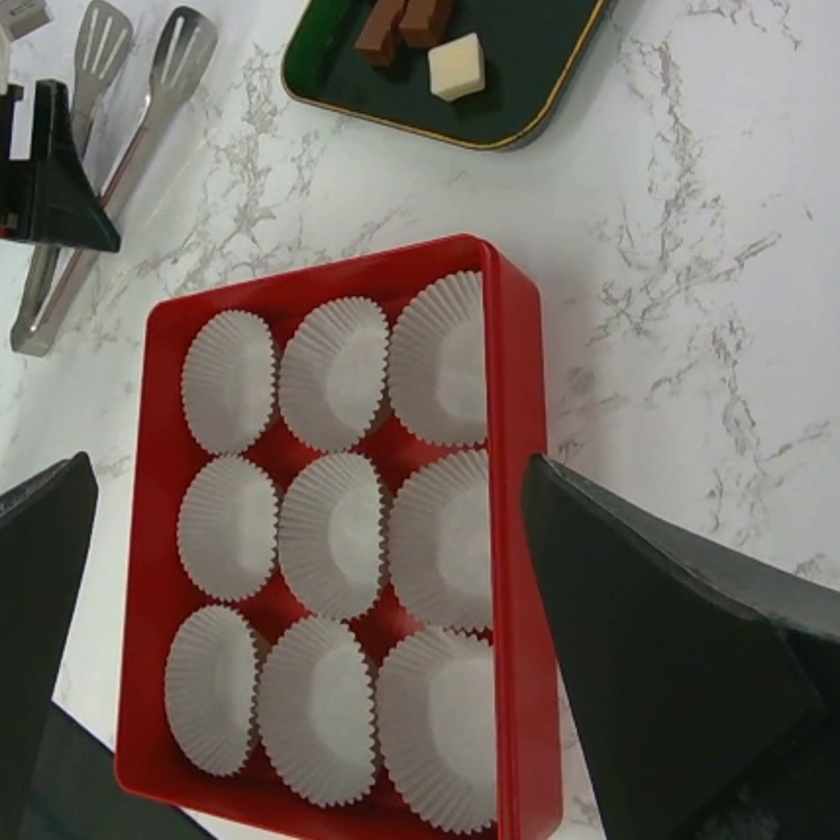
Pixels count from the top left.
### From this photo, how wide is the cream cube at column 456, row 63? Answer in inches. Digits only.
1

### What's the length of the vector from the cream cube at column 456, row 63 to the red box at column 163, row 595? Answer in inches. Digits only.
12

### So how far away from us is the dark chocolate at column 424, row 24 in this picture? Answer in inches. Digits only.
16

